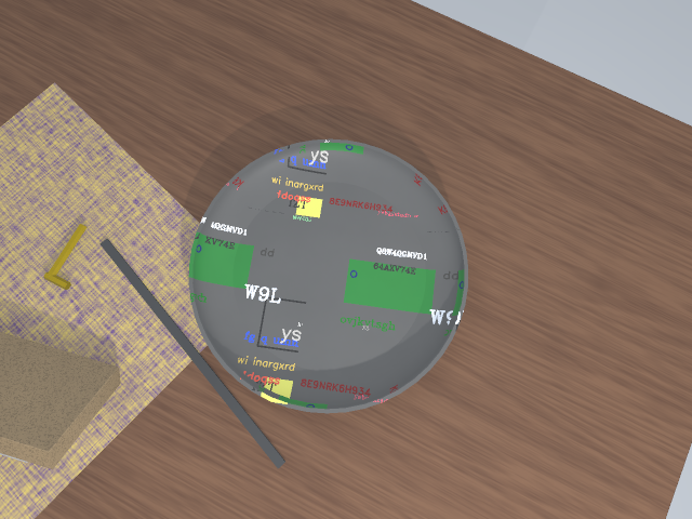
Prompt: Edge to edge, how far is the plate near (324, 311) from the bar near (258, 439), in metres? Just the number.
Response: 0.025

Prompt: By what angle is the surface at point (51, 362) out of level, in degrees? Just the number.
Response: 44

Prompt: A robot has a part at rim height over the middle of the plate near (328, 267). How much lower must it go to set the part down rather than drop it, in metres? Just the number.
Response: 0.025

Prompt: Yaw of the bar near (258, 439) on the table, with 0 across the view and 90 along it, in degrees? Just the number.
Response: 49

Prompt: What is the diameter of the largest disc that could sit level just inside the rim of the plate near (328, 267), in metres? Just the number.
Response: 0.265

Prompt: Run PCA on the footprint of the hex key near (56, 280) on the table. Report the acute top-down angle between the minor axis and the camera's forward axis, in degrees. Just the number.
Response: 64

